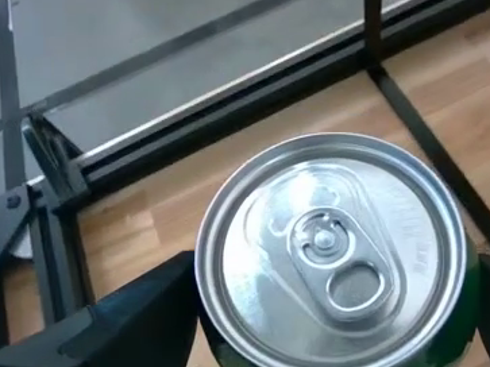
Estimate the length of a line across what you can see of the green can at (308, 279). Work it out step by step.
Physical size ≈ 5.8 cm
Endpoints: (196, 279), (479, 279)
Apparent size = 479 - 196 = 283 px
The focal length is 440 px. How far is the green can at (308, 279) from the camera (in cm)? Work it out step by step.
Distance from the camera = focal length * physical size / apparent size = 440 * 5.8 / 283 = 9.0 cm
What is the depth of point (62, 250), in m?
0.250
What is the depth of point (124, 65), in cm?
153.2
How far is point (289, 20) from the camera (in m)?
1.475
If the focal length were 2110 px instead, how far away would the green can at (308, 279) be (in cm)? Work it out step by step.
Distance from the camera = focal length * physical size / apparent size = 2110 * 5.8 / 283 = 43.2 cm
